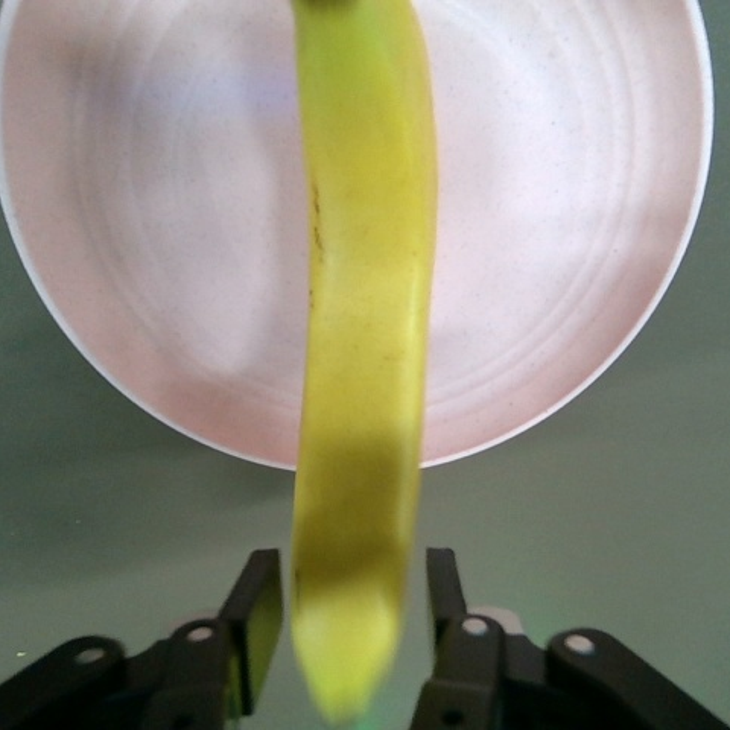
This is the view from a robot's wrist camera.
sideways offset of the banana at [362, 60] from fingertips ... 0.5cm to the right.
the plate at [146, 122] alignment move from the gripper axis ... 5.6cm to the left and 12.6cm up.
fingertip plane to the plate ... 1.1cm.
